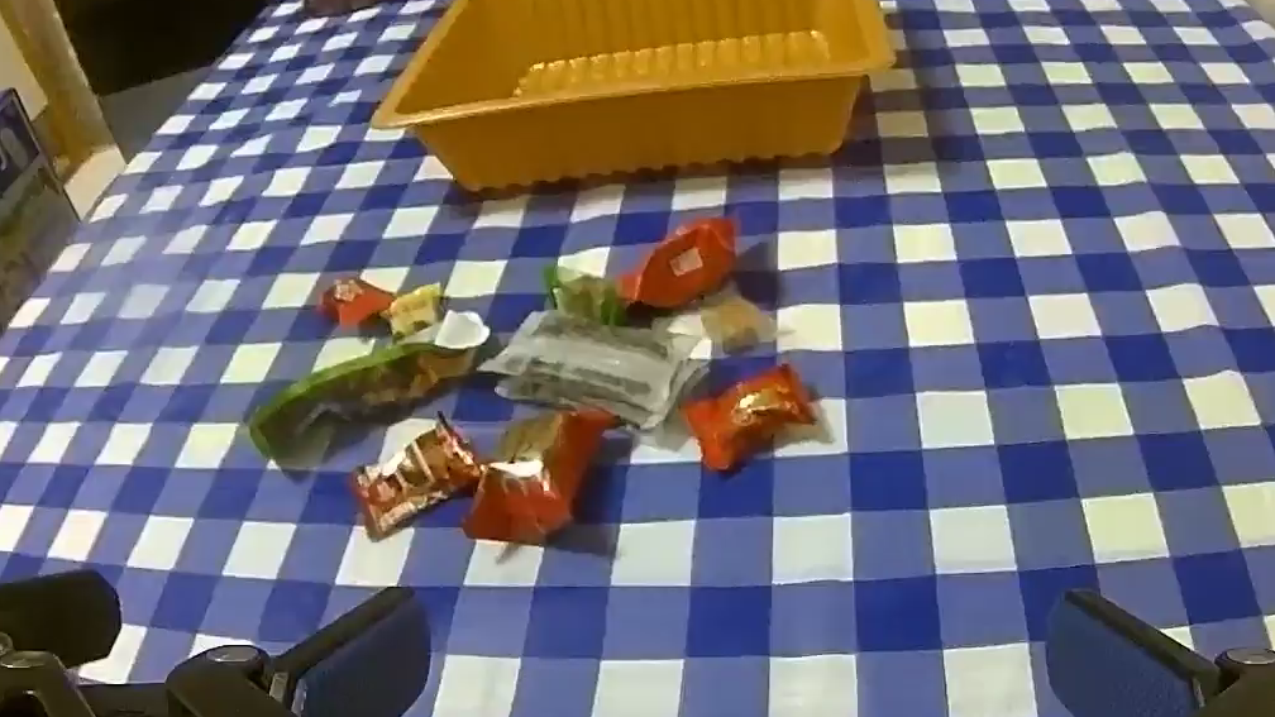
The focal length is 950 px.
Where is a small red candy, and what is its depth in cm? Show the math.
Position in the image: (751, 416)
Opposite edges: (695, 442), (810, 392)
Size in pixels = √((810 − 695)² + (442 − 392)²) = 125 px
True size ≈ 4.7 cm
Distance = focal length × true size / size in pixels = 950 × 4.7 / 125 = 35.7 cm
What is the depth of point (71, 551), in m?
0.35
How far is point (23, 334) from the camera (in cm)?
47.5
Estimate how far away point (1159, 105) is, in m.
0.52
